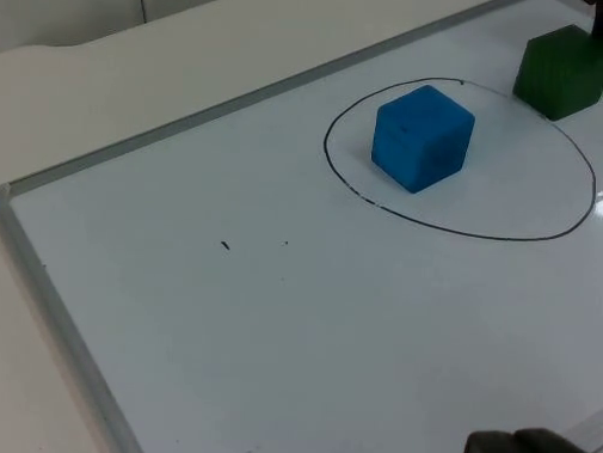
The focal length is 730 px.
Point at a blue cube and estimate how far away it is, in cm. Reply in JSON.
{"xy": [422, 138], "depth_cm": 51.4}
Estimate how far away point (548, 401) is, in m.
0.432
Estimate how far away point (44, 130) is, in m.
0.629
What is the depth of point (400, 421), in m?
0.428
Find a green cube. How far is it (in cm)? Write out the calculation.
Position in the image: (559, 71)
Edge pixels: (558, 29), (558, 120)
Size in the image = 120 - 29 = 91 px
Physical size ≈ 7.5 cm
Depth = focal length · physical size / size in the image = 730 · 7.5 / 91 = 60.2 cm
